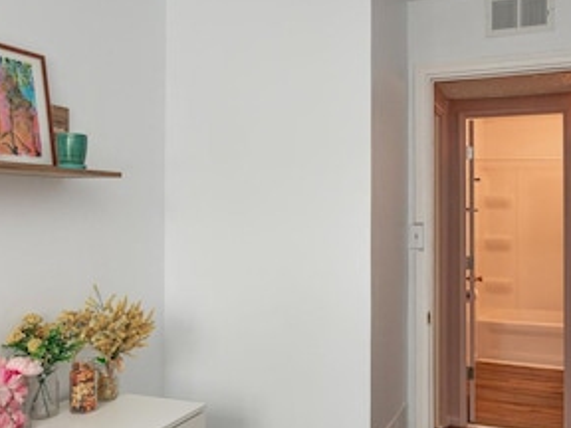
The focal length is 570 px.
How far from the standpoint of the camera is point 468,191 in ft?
12.7

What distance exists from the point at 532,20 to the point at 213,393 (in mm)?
2250

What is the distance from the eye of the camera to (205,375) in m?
2.55

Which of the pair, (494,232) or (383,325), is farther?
(494,232)

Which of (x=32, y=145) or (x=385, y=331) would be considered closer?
(x=32, y=145)

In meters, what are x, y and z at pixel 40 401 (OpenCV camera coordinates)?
(-0.75, 0.58, 1.83)

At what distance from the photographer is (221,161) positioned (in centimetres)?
250

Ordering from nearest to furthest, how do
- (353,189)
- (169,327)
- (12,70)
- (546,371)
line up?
1. (12,70)
2. (353,189)
3. (169,327)
4. (546,371)

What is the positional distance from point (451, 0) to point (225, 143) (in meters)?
1.35

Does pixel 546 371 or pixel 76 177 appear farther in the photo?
pixel 546 371

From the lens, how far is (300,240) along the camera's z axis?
7.72ft

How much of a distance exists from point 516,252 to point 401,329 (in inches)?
128

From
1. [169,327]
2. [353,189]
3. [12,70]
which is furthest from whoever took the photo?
[169,327]

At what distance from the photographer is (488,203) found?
556cm

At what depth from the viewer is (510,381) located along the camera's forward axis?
4744 millimetres

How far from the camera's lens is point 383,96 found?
2.40 meters

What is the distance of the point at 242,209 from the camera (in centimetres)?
247

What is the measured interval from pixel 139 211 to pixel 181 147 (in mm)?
340

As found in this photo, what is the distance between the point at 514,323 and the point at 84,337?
14.6ft

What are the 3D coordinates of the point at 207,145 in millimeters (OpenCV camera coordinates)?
(-334, -300, 2530)

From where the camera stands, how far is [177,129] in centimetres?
260

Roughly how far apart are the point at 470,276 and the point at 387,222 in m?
1.74

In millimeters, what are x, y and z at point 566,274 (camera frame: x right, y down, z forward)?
(1818, 391, 3575)
